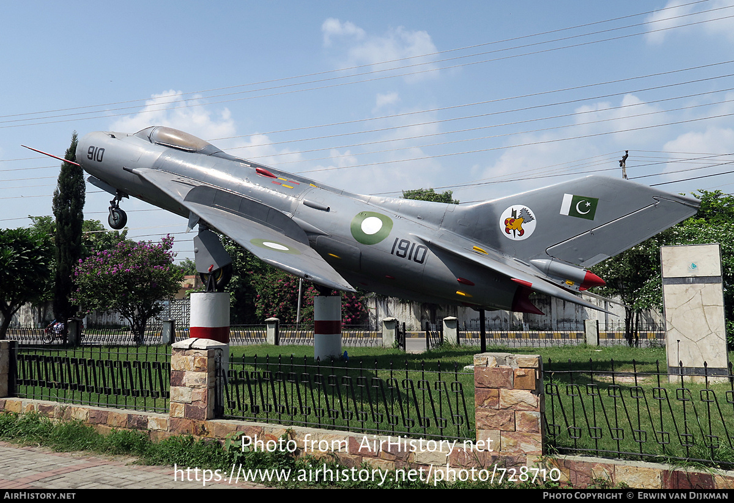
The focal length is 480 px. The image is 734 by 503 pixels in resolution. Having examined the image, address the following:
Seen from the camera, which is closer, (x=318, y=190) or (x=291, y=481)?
(x=291, y=481)

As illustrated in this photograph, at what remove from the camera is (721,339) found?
11016mm

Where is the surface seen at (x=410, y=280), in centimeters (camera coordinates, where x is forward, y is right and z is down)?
(1202, 107, 73)

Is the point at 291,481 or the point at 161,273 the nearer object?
the point at 291,481

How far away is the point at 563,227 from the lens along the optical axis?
450 inches

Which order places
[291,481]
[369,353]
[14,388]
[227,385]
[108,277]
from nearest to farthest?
[291,481] → [227,385] → [14,388] → [369,353] → [108,277]

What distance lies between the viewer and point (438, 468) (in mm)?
6398

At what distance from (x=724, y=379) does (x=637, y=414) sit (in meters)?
5.02

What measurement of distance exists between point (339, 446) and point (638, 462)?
3.84 meters

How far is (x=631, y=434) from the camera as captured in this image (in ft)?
23.0

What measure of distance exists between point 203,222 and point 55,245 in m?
22.3

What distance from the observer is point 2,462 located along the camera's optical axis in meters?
7.83

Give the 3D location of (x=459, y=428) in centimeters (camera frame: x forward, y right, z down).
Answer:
(653, 125, 240)

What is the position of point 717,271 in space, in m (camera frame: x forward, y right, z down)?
(11.26, 8.17, 0.46)

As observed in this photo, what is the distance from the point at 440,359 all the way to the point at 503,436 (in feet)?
29.5

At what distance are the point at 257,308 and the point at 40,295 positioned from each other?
17.0m

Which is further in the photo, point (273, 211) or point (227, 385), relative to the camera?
point (273, 211)

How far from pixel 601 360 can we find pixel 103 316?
162 ft

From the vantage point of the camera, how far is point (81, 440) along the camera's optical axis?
8680mm

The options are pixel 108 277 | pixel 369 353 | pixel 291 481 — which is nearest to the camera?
pixel 291 481

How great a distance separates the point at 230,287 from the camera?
41812 millimetres

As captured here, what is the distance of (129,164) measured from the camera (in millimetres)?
14727

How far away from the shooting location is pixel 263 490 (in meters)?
6.55
